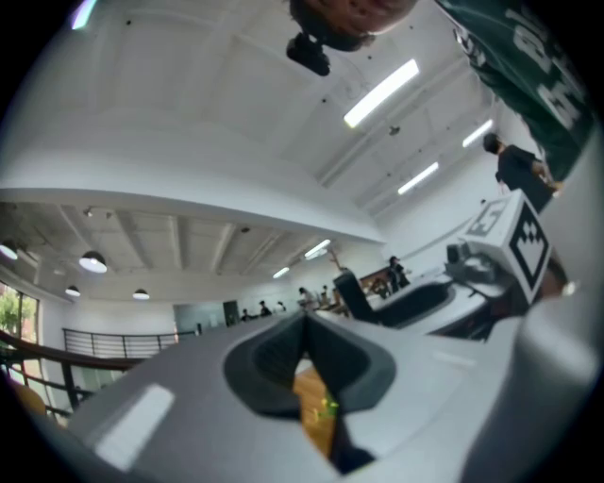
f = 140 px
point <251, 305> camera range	551 cm
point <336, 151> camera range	258 cm
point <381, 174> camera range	342 cm
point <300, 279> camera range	623 cm
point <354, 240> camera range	310 cm
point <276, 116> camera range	174 cm
